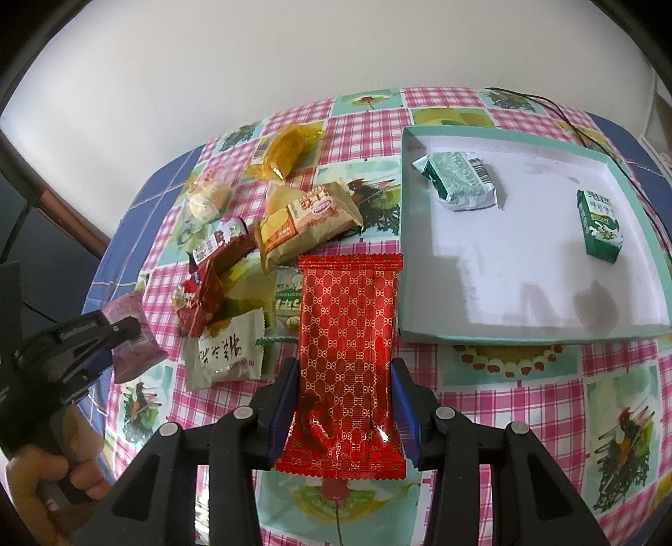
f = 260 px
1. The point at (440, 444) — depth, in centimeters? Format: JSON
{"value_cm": 6.6}
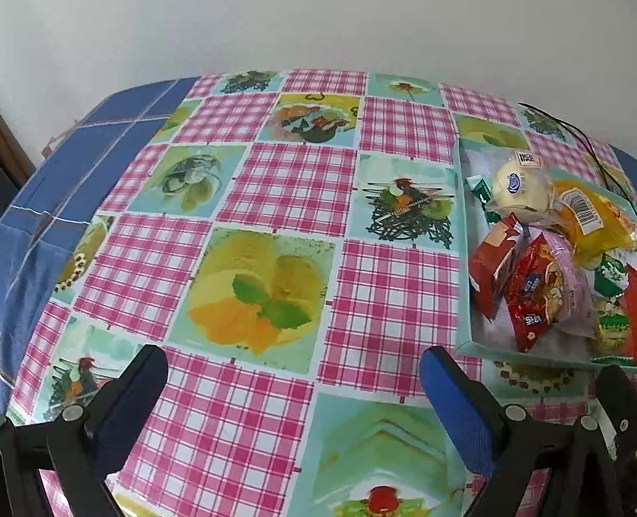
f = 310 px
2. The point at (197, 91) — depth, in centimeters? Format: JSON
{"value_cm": 43.4}
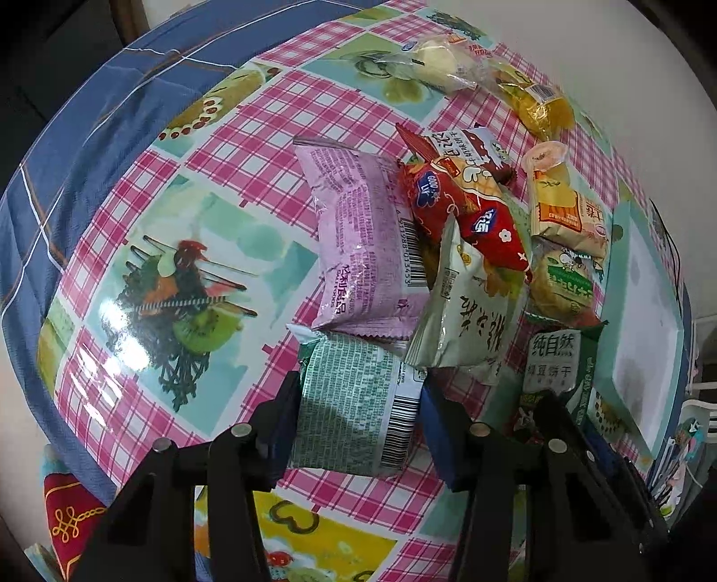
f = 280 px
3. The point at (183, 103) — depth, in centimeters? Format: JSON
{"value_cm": 14.0}
